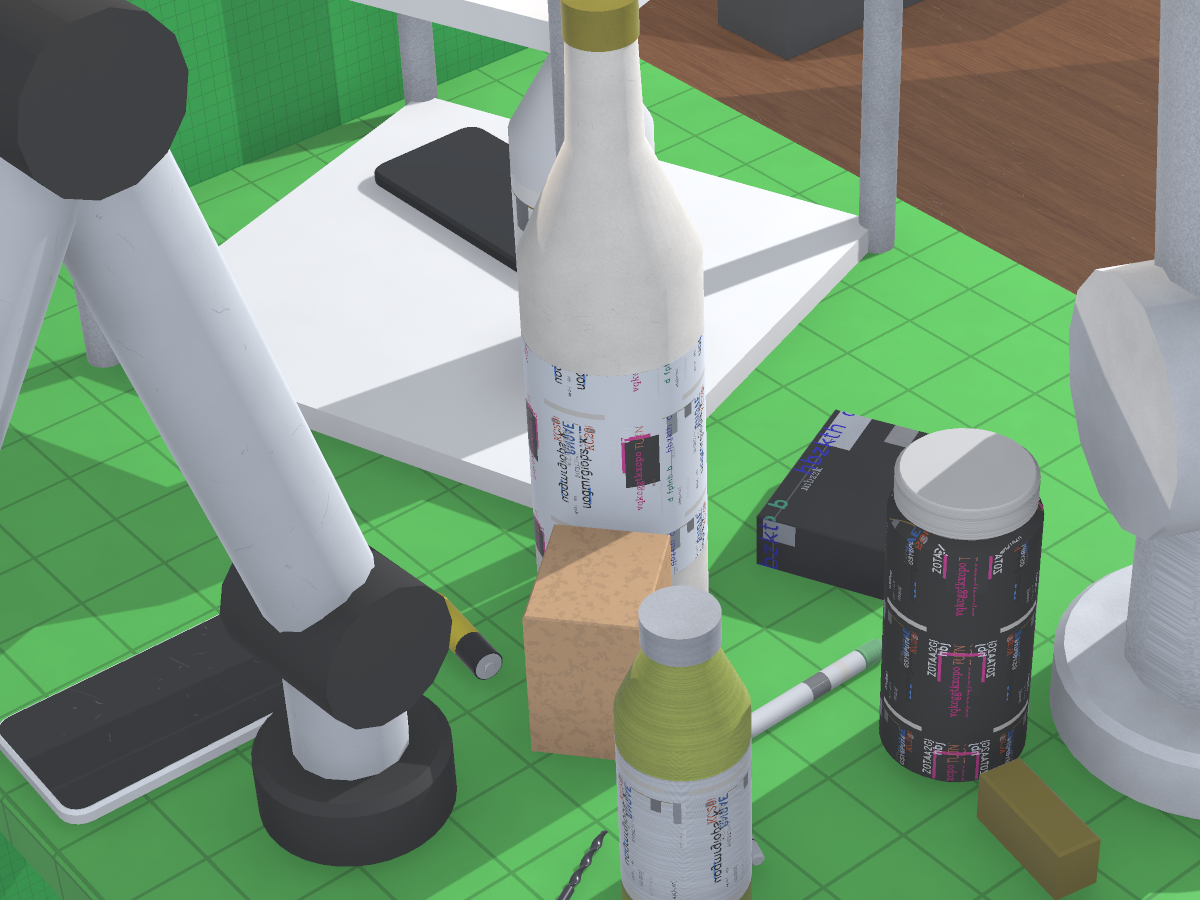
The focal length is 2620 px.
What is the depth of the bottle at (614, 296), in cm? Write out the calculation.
True size ~ 7.4 cm
Edges: (519, 298), (703, 295)
Apparent size = sqrt((703 - 519)**2 + (298 - 295)**2) = 184 px
Depth = focal length * true size / apparent size = 2620 * 7.4 / 184 = 105.4 cm
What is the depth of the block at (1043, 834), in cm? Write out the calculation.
True size ~ 5.9 cm
Edges: (985, 772), (1091, 884)
Apparent size = sqrt((1091 - 985)**2 + (884 - 772)**2) = 154 px
Depth = focal length * true size / apparent size = 2620 * 5.9 / 154 = 100.4 cm
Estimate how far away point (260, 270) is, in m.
1.384
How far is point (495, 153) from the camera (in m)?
1.457
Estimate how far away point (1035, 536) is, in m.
1.008
